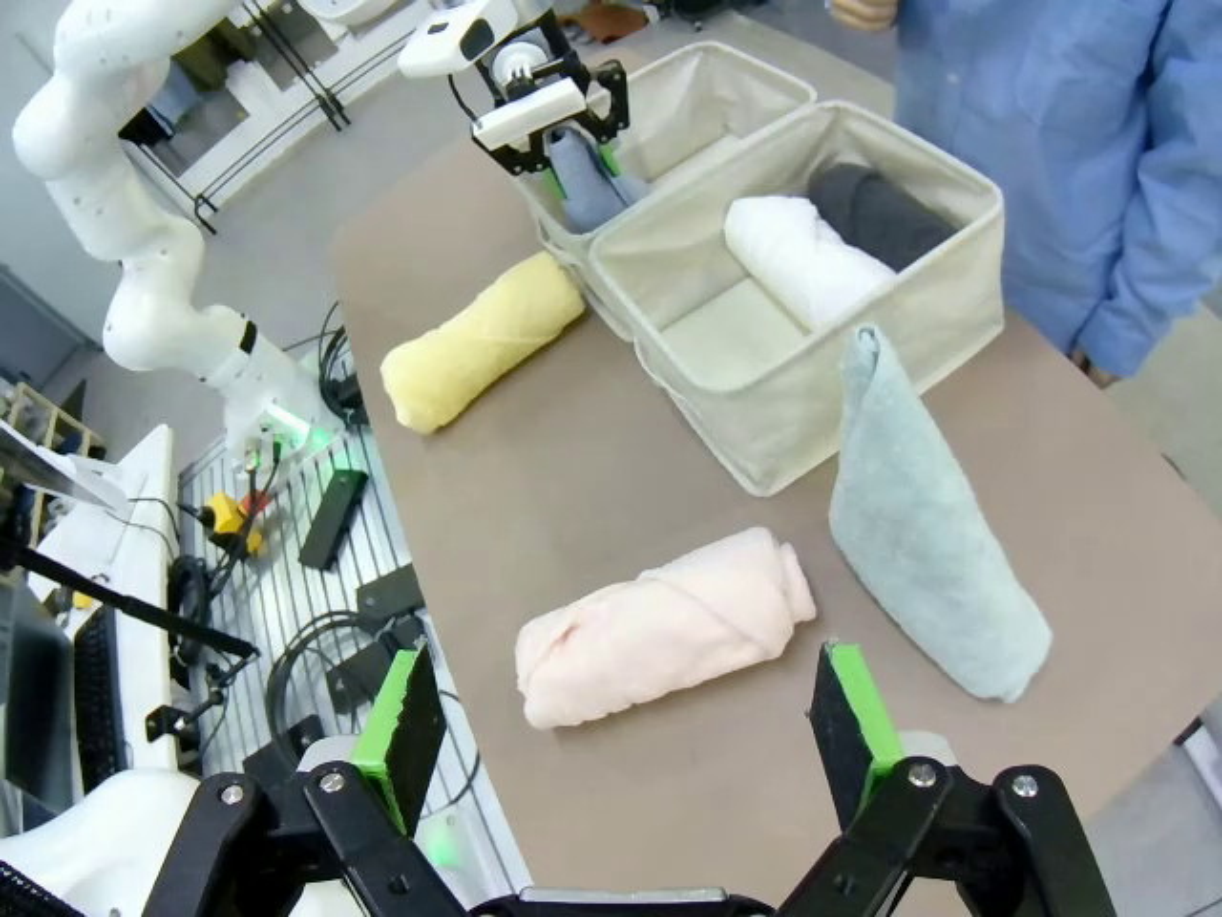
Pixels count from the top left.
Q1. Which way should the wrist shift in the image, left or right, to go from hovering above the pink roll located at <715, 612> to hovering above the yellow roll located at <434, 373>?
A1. left

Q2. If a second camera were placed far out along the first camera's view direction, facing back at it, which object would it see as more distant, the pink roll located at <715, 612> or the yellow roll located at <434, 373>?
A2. the pink roll

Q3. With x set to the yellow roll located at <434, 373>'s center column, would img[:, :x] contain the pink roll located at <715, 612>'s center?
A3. no

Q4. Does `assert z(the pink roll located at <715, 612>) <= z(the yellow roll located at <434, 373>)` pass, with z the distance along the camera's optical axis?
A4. yes

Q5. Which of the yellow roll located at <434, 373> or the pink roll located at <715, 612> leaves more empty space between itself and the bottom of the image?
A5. the yellow roll

